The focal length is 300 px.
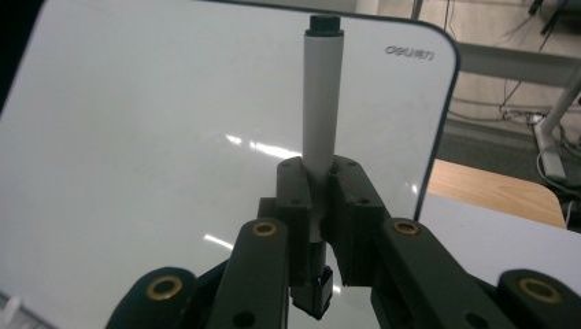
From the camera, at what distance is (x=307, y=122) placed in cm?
9.2

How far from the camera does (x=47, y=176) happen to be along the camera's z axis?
0.881ft

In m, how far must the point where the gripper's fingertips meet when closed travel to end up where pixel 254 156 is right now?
0.107

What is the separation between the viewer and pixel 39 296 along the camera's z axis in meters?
0.246

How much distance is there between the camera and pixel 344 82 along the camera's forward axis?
0.203 m

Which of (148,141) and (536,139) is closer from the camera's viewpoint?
(148,141)

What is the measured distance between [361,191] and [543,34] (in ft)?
9.370

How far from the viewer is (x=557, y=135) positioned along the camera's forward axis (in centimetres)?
152.8

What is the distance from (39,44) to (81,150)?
0.140 metres

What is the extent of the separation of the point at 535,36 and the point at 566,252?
8.237ft

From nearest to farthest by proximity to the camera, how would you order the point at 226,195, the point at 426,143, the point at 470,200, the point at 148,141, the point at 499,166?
the point at 426,143 → the point at 226,195 → the point at 148,141 → the point at 470,200 → the point at 499,166

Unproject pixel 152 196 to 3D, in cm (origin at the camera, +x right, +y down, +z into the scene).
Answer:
(-10.7, 2.5, 23.2)

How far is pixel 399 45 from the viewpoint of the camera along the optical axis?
7.69 inches

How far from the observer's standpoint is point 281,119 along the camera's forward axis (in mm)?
212

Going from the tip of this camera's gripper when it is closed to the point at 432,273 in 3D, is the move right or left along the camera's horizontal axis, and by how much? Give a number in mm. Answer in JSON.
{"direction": "right", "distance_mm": 19}

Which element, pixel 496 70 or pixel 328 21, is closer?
pixel 328 21

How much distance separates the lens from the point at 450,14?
2.394m

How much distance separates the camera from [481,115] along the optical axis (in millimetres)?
1665

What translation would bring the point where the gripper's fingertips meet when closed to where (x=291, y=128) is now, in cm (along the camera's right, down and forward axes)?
(-0.8, -3.2, 9.6)

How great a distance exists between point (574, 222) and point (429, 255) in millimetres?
1468

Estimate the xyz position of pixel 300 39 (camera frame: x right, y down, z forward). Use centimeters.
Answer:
(0.8, -9.2, 21.8)

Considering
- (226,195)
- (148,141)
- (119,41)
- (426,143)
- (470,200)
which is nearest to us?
(426,143)

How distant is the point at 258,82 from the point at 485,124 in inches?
69.70

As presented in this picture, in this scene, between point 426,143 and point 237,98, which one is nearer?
point 426,143

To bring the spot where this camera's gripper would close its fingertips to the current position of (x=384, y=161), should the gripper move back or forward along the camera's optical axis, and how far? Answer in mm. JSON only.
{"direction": "forward", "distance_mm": 74}

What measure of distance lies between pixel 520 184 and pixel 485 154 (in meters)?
1.198

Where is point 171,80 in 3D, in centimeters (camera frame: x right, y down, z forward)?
(-9.8, -7.0, 24.7)
